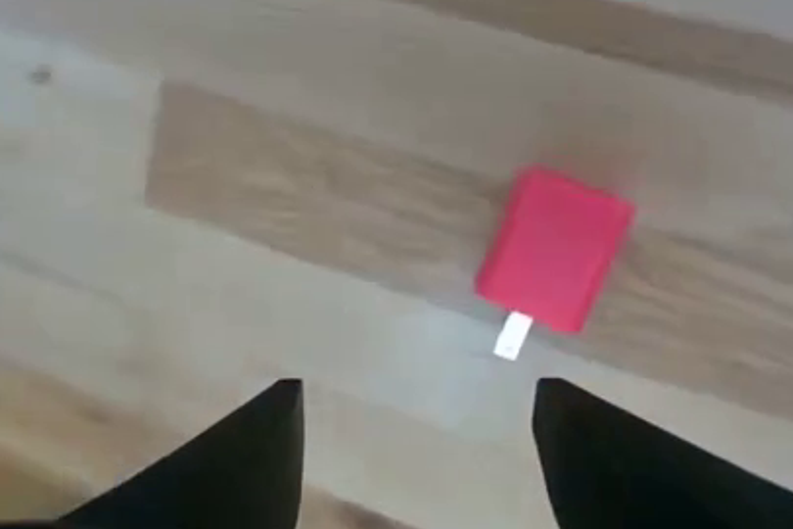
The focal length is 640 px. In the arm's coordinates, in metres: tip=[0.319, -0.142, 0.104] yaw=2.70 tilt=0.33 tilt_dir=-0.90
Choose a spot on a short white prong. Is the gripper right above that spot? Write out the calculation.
Short white prong: at (513, 336)
Going straight down, the gripper lands at: (486, 308)
Error right in the picture ≈ 0.005 m
Error up in the picture ≈ -0.016 m
Picture right, in the arm's axes = (cos(yaw), sin(yaw)) = (cos(2.70), sin(2.70)) = (-0.904, 0.427)
Picture up, in the arm's axes = (-sin(yaw), cos(yaw)) = (-0.427, -0.904)
Move = error right × picture right + error up × picture up = 0.005 × (-0.904, 0.427) + (-0.016) × (-0.427, -0.904) = (0.002, 0.017) m
Target = tip + move = (0.319, -0.142) + (0.002, 0.017) = (0.321, -0.125) m
Length of the move = √(0.002² + 0.017²) = 0.017 m
Lined up (within 0.02 m)? 0.017 < 0.02, so yes
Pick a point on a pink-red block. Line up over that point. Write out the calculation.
Pink-red block: at (555, 249)
Going straight down, the gripper lands at: (486, 308)
Error right in the picture ≈ 0.018 m
Error up in the picture ≈ 0.017 m
Picture right, in the arm's axes = (cos(yaw), sin(yaw)) = (cos(2.70), sin(2.70)) = (-0.904, 0.427)
Picture up, in the arm's axes = (-sin(yaw), cos(yaw)) = (-0.427, -0.904)
Move = error right × picture right + error up × picture up = 0.018 × (-0.904, 0.427) + 0.017 × (-0.427, -0.904) = (-0.024, -0.008) m
Target = tip + move = (0.319, -0.142) + (-0.024, -0.008) = (0.295, -0.150) m
Length of the move = √((-0.024)² + (-0.008)²) = 0.025 m
Lined up already (within 0.02 m)? 0.025 ≥ 0.02, so no
